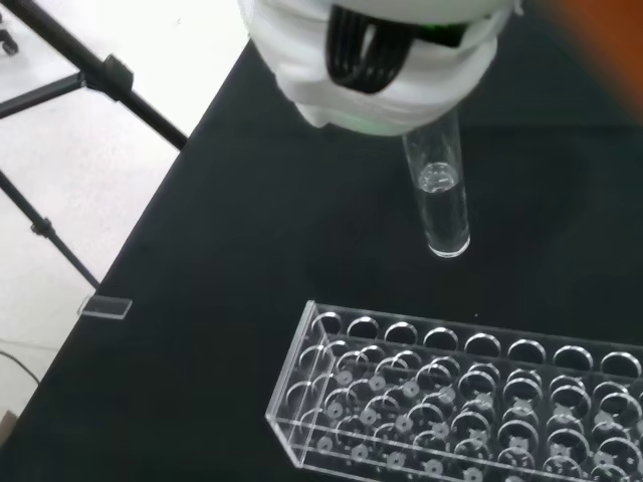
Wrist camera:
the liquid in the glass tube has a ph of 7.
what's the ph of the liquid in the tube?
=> the liquid in the tube has a ph of 7.
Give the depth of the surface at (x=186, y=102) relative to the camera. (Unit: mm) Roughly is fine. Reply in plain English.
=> Depth: 2185 millimeters.
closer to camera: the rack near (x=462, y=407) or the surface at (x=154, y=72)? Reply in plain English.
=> Going with the rack near (x=462, y=407).
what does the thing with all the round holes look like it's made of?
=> clear plastic, probably acrylic
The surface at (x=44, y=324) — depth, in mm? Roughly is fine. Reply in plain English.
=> Roughly 1743 millimeters from the viewpoint.
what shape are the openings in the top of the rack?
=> round
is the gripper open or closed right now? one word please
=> closed
